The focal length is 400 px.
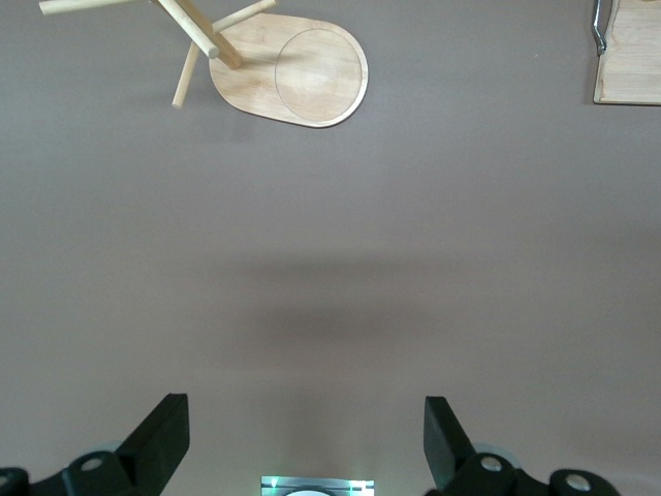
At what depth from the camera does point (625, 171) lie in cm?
56.5

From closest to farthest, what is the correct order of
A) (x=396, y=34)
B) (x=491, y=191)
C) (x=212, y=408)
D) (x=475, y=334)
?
(x=396, y=34)
(x=491, y=191)
(x=475, y=334)
(x=212, y=408)

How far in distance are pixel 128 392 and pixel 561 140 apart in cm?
77.5

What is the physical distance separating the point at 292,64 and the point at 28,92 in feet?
1.254

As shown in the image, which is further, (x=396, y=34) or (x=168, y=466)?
(x=396, y=34)

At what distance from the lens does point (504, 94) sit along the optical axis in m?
0.549

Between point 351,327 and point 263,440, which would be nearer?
point 351,327

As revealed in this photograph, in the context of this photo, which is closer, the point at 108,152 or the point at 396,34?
the point at 396,34

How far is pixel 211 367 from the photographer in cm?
64.7

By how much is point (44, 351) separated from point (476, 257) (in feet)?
2.317

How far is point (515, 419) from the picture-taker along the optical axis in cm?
65.0

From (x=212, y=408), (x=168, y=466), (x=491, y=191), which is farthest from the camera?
(x=212, y=408)

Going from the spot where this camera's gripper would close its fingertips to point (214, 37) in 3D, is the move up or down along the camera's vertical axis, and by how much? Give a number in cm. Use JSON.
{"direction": "up", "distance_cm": 29.6}

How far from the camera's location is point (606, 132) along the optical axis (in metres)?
0.555

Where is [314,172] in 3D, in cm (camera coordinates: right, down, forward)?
(-2.8, -11.6, 57.9)

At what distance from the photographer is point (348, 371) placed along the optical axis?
641 millimetres

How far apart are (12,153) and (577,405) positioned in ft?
3.134

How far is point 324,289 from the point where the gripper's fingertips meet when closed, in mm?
451

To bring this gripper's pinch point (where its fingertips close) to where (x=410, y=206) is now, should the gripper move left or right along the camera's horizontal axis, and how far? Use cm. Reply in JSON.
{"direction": "right", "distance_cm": 12.2}

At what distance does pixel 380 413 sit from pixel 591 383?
0.340m

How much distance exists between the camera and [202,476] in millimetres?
691

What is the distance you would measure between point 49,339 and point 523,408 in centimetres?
78.0

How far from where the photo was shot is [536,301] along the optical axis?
0.608 meters

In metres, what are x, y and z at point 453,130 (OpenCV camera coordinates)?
(0.169, -0.171, 0.561)

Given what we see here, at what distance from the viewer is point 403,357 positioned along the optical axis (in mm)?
633

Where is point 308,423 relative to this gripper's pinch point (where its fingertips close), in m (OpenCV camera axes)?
(-0.032, 0.221, 0.498)

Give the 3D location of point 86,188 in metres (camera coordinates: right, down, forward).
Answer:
(-0.370, -0.095, 0.593)
